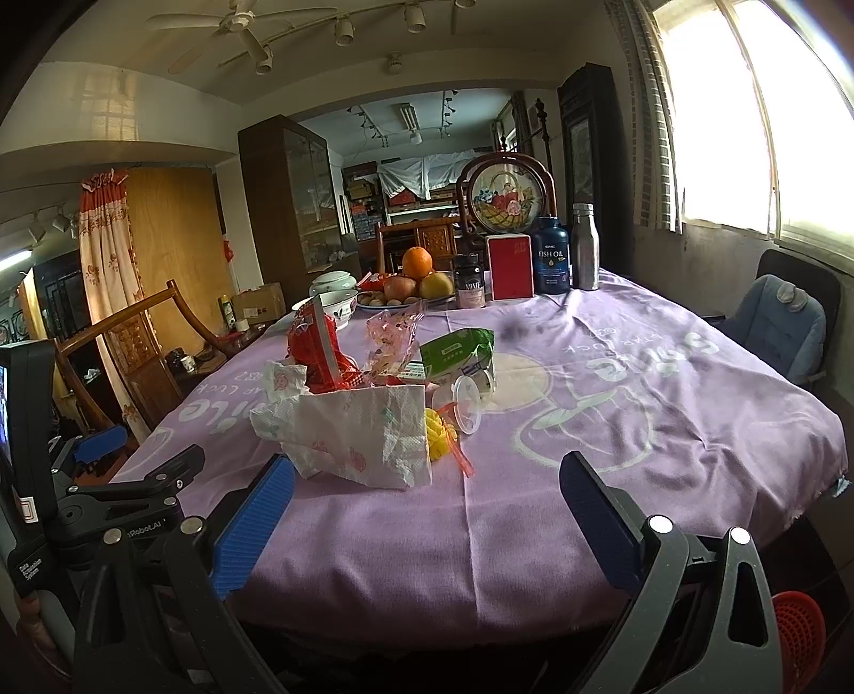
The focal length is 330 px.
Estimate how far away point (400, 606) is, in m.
0.16
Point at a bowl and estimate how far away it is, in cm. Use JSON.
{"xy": [339, 280], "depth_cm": 85.7}
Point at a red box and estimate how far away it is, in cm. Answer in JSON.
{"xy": [508, 251], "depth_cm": 67.9}
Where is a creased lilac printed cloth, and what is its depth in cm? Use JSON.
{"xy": [677, 415], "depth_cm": 27.4}
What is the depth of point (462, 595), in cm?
16.4
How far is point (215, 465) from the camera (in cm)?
30.6
